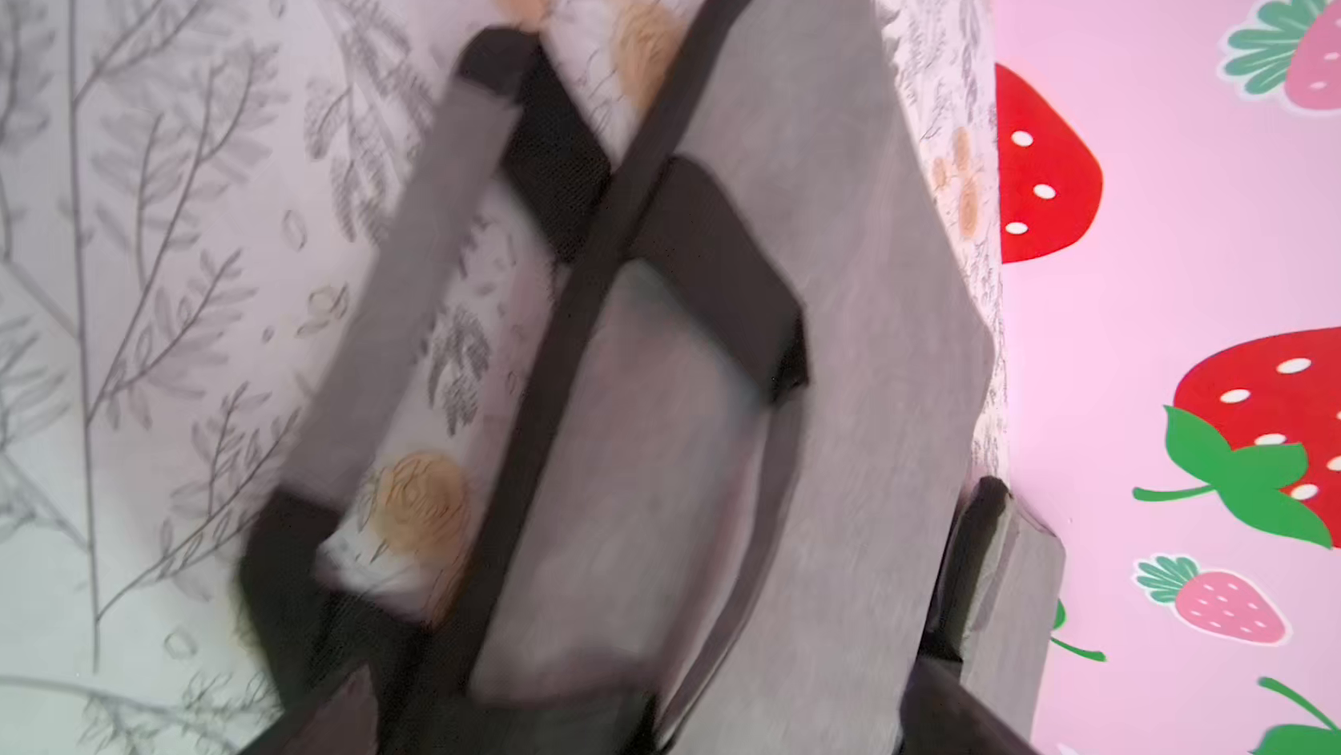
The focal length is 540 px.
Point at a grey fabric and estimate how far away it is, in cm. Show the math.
Position in the image: (351, 409)
Edges: (312, 500), (489, 92)
Size in the image = sqrt((489 - 312)^2 + (500 - 92)^2) = 445 px
Real size ≈ 11.3 cm
Depth = focal length * real size / size in the image = 540 * 11.3 / 445 = 13.7 cm
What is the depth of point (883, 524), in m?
0.26
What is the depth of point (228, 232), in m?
0.12
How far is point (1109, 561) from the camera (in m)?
0.52
